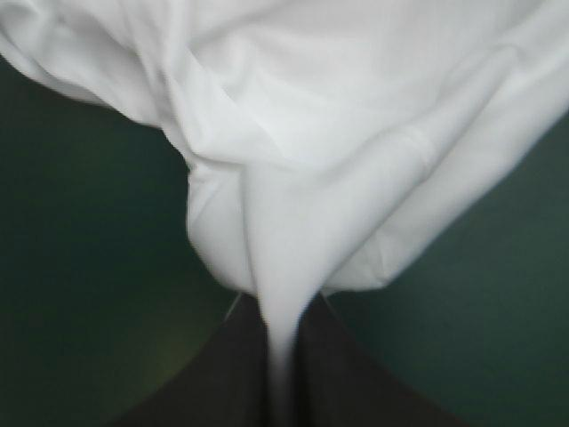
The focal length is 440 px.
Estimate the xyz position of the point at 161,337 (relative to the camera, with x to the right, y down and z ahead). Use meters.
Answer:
(-0.082, 0.100, 0.303)

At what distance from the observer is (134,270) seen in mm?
311

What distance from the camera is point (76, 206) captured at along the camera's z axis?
322 millimetres

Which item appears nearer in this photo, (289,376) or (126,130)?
(289,376)

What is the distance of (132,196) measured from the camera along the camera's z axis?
31.6 centimetres

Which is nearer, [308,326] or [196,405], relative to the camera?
[196,405]

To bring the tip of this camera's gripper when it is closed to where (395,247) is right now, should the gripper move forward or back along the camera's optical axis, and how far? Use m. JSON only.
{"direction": "forward", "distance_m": 0.154}

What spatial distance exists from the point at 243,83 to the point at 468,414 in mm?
240

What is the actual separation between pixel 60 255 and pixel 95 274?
0.03 m

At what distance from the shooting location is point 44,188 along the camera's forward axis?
328 mm

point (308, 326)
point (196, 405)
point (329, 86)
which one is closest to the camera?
point (196, 405)

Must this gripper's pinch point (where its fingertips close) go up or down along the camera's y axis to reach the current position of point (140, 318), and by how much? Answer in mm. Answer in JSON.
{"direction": "down", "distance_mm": 57}

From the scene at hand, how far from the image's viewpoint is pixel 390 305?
11.01 inches

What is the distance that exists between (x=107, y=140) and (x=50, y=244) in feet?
0.28

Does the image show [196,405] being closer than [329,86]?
Yes

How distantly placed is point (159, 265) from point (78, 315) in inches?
2.75

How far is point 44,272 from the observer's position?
323 mm

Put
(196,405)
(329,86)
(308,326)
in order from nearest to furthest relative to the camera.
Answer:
1. (196,405)
2. (308,326)
3. (329,86)

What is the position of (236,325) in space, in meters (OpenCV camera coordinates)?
(-0.009, 0.027, 0.090)

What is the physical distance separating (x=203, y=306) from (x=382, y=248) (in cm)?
12.7

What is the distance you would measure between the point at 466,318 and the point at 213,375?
0.789 ft

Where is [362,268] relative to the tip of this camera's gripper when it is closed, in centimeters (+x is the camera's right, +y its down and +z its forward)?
(4.9, 1.6, 15.2)

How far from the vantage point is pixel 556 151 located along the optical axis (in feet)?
0.88

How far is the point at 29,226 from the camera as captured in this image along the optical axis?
12.90 inches

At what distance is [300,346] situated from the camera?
8.9 cm

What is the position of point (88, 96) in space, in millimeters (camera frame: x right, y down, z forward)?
(-130, -64, 299)

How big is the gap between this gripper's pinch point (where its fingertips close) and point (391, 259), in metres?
0.17
